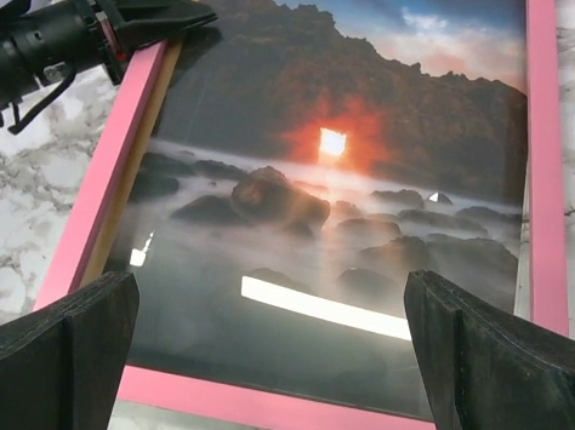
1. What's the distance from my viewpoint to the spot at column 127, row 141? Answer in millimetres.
Depth: 375 mm.
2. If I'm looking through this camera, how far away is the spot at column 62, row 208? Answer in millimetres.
About 561 mm from the camera.
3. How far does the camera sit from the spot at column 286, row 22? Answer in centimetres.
42.5 cm, roughly.
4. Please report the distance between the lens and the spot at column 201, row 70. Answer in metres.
I'd say 0.407 m.
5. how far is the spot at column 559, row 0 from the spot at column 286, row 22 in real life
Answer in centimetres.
I get 23.6 cm.
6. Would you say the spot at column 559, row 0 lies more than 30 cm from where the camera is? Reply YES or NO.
YES
